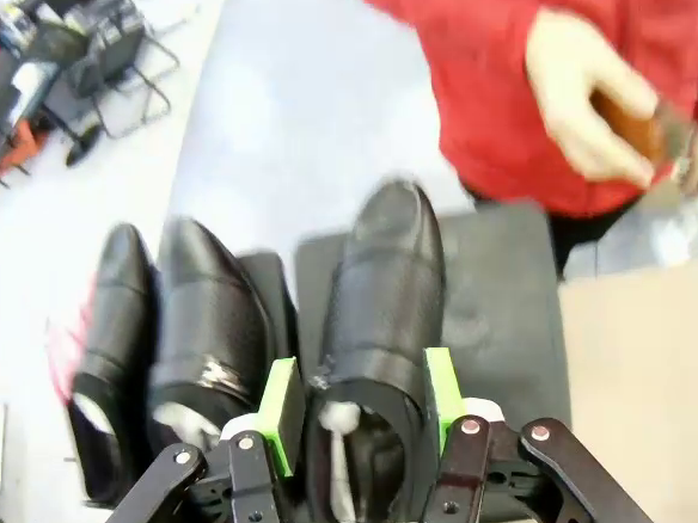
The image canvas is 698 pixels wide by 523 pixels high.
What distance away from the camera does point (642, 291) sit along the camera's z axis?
0.378 meters

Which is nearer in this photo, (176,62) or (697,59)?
(697,59)

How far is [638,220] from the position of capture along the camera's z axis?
1.302 meters

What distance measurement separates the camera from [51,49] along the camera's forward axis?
1.891 m

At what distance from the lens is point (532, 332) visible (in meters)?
0.310

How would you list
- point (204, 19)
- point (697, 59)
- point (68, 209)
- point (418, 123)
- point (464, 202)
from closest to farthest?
point (697, 59) < point (464, 202) < point (418, 123) < point (68, 209) < point (204, 19)

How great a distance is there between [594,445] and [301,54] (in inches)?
90.71

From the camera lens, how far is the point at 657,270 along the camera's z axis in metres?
0.381

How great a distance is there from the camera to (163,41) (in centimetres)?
277.5

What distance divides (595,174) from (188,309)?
354 millimetres

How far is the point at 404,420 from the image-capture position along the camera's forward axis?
0.245m

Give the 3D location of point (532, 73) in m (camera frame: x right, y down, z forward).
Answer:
(0.146, -0.151, 0.303)

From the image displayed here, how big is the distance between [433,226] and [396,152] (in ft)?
4.783

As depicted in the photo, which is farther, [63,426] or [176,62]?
[176,62]

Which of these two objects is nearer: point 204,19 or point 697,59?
point 697,59

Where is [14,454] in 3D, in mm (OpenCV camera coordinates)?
(-1784, 1027, 1645)

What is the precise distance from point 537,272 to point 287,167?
1.627 m

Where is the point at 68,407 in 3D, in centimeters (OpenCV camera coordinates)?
(-25.1, 13.1, 31.6)

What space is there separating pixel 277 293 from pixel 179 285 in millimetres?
84

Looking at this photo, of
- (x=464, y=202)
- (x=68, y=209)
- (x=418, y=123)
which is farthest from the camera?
(x=68, y=209)

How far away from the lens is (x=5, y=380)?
187.0 cm

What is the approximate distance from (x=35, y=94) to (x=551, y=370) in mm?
2724

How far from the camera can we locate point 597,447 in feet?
1.101
